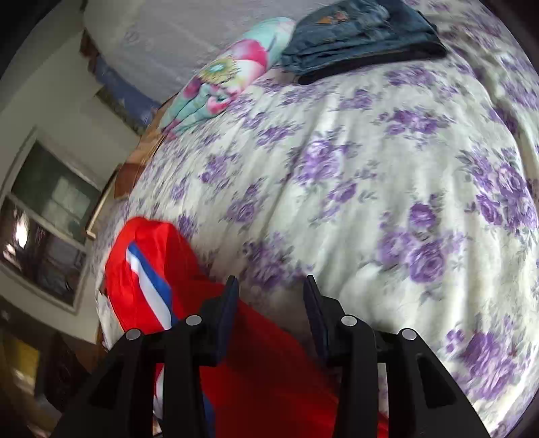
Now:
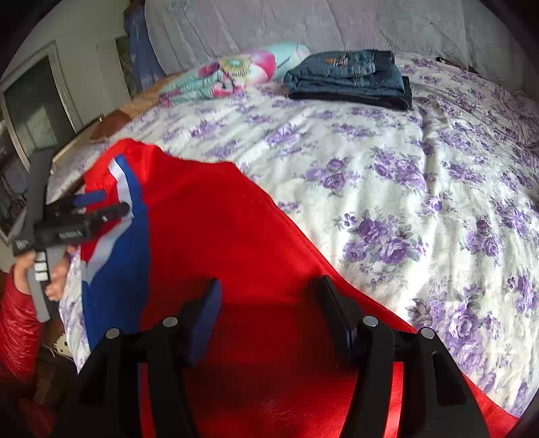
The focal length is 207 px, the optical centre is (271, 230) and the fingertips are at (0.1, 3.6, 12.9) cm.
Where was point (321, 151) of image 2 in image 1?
[390, 187]
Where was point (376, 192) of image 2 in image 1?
[488, 266]
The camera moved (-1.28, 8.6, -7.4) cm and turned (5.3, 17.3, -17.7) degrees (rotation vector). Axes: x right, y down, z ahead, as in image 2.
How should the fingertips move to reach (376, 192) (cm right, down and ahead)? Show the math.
Match in image 1: (488, 266)
Lens distortion: too large to triangulate
Depth: about 15.4 cm
Right of the camera: about 8.7 cm
Down from the camera: about -3.1 cm
Offset = (right, down, depth) - fingertips = (8.7, -3.1, 15.4) - (0.1, 3.6, 12.9) = (8.6, -6.7, 2.5) cm
Between the fingers? no
